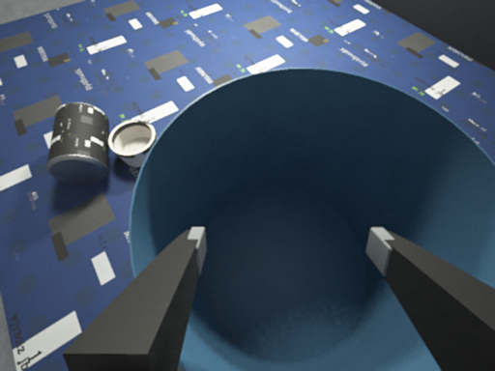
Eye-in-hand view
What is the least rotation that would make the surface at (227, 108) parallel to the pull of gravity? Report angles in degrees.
1°
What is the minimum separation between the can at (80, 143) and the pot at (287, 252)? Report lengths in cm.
17.4 centimetres
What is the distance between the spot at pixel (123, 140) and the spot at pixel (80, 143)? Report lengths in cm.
7.6 centimetres
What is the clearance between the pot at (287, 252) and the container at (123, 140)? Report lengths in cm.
14.2 centimetres
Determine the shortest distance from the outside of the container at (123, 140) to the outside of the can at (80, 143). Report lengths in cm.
0.6 centimetres
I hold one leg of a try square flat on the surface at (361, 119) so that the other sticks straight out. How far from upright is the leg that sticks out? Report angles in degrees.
89°
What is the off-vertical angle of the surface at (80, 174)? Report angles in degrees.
0°
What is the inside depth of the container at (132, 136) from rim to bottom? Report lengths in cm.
3.4 centimetres
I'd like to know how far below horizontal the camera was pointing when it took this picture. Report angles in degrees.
62°
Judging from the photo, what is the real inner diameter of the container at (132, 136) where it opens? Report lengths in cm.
6.3 centimetres
